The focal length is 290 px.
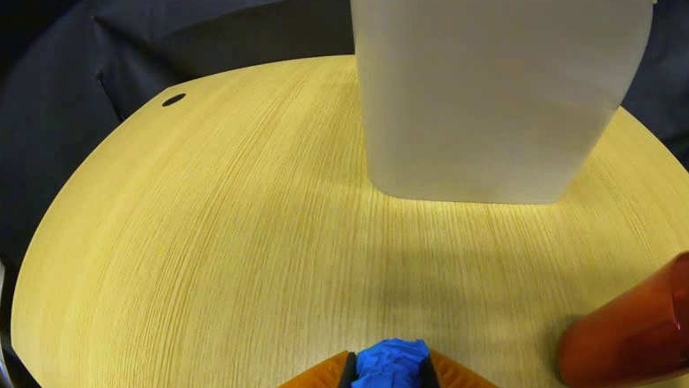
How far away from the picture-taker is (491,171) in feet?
0.573

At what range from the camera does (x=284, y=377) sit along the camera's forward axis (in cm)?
12.6

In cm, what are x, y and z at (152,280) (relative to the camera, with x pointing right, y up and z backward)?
(-16.2, -6.9, -18.5)

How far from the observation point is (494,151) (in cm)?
16.1

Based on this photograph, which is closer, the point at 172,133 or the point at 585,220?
the point at 585,220

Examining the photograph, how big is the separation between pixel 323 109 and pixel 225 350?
28.7cm

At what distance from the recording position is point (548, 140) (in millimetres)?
143

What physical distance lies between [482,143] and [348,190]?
108 millimetres

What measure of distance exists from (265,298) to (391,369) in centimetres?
10.0

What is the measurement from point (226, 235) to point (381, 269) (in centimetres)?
12.3

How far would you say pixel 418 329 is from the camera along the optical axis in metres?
0.139

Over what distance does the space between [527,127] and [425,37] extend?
3.38 inches

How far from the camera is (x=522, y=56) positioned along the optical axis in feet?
0.341

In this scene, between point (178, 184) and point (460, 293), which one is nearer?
point (460, 293)

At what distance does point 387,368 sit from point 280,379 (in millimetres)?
73

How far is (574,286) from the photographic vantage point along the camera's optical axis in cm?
13.8

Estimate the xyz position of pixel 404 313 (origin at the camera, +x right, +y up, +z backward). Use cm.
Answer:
(3.3, -7.8, -14.7)

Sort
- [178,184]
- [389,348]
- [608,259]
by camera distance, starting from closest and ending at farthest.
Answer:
[389,348]
[608,259]
[178,184]

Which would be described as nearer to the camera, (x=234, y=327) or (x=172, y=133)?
(x=234, y=327)

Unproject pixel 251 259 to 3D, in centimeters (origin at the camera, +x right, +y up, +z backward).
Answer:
(-6.7, -4.9, -18.8)

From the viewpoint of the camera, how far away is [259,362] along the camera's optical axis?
13.5 cm

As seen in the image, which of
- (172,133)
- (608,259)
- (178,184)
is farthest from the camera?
(172,133)

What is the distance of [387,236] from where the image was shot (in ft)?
0.616
